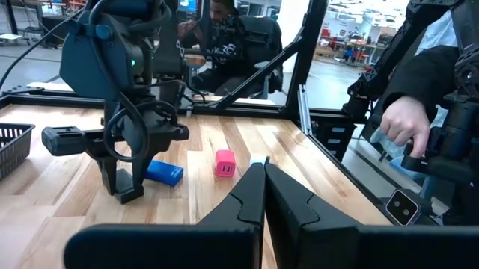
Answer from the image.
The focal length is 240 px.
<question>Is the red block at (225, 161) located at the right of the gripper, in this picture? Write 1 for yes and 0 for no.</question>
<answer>0</answer>
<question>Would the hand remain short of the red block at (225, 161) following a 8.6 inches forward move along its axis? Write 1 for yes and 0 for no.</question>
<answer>1</answer>
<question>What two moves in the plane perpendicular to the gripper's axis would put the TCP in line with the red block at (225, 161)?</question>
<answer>left by 1.5 inches, then down by 5.0 inches</answer>
